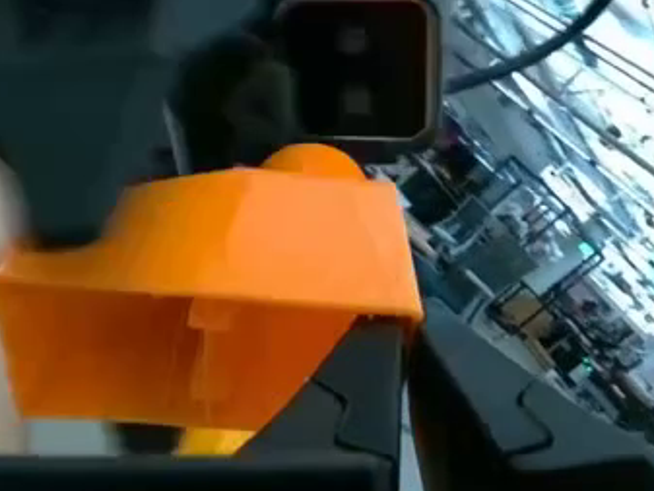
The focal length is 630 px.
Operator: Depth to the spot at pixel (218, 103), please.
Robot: ~16.8 centimeters
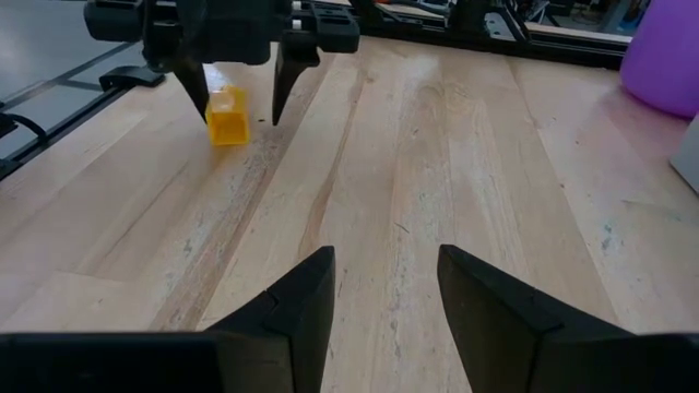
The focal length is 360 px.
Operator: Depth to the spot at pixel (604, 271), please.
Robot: ~23.3 centimeters
